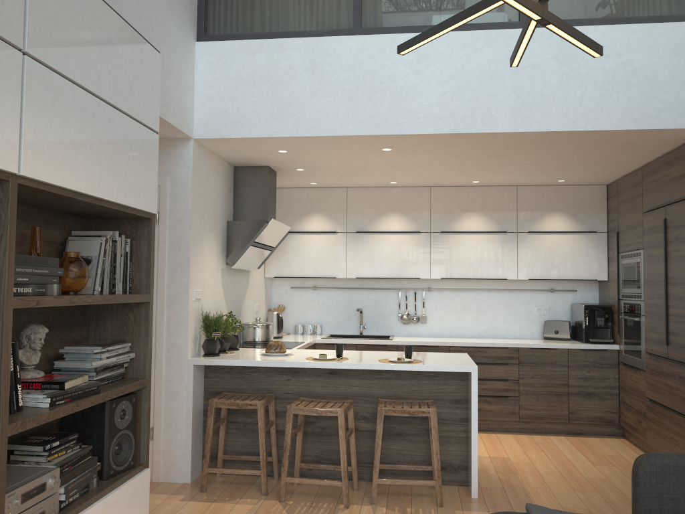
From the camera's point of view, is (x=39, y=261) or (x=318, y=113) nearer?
(x=39, y=261)

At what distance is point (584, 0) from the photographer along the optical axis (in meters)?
3.98

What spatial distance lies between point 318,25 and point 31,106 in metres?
2.70

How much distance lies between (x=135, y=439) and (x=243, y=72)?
8.57 ft

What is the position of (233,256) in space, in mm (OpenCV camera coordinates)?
(-886, -3, 4806)

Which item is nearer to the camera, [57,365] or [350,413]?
[57,365]

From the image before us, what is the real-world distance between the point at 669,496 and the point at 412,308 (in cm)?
392

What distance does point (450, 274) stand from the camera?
599 centimetres

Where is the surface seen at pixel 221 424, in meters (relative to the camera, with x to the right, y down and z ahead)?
(-0.85, 1.17, 4.14)

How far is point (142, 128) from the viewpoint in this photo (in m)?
2.67

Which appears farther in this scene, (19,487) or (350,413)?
(350,413)

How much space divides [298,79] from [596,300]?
3.91 meters

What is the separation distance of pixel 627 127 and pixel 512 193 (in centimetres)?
212

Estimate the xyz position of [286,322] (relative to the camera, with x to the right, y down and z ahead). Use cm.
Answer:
(-61, 71, 649)

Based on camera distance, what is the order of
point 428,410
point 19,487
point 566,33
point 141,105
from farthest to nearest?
point 428,410, point 141,105, point 19,487, point 566,33

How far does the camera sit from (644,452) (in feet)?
16.4

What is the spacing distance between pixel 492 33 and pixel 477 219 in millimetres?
2319

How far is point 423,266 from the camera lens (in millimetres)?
6030

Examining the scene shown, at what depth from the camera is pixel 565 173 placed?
530 cm

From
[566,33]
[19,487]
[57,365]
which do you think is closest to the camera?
[566,33]

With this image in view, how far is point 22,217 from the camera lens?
2.36 meters

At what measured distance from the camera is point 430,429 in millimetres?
4004

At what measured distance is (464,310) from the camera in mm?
6269
